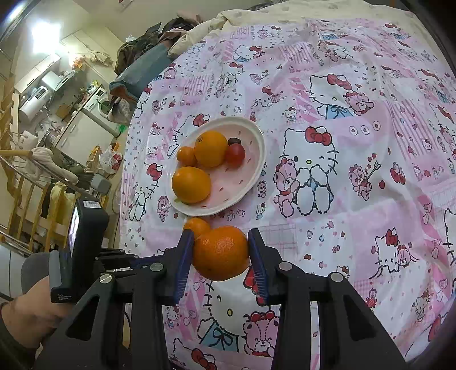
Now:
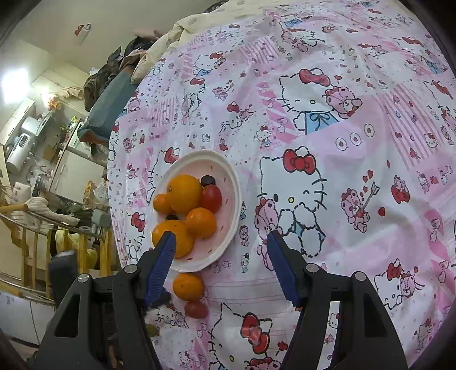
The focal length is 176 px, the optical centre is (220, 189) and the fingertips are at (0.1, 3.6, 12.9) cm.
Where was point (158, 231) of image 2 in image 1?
[179, 174]
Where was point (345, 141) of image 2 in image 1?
[356, 129]
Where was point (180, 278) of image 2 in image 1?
[190, 222]
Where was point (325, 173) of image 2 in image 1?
[338, 147]
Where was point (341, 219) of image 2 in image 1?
[348, 186]
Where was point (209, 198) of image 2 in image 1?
[234, 153]
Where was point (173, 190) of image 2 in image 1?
[203, 140]
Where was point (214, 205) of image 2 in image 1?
[236, 162]
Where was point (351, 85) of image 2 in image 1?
[368, 92]
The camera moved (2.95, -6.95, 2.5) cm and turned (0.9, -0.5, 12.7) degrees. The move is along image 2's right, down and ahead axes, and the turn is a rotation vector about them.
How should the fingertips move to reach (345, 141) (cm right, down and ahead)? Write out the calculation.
In image 1: (356, 129)
Lens distortion: too large to triangulate
Depth by eye ≈ 16.4 cm
Right of the camera ≈ 14.8 cm
Down from the camera ≈ -5.8 cm
From the fingertips = (right, down, depth) − fingertips = (14.8, -5.8, 16.4) − (0.1, 3.6, 12.9) = (14.7, -9.4, 3.5) cm
Between the fingers? no
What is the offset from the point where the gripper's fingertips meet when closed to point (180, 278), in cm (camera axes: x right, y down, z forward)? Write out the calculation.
In image 1: (190, 222)
Lens distortion: too large to triangulate
Depth by eye ≈ 22.5 cm
Right of the camera ≈ -5.8 cm
Down from the camera ≈ 12.8 cm
From the fingertips = (right, down, depth) − fingertips = (-5.8, 12.8, 22.5) − (0.1, 3.6, 12.9) = (-5.9, 9.2, 9.6) cm
Between the fingers? no
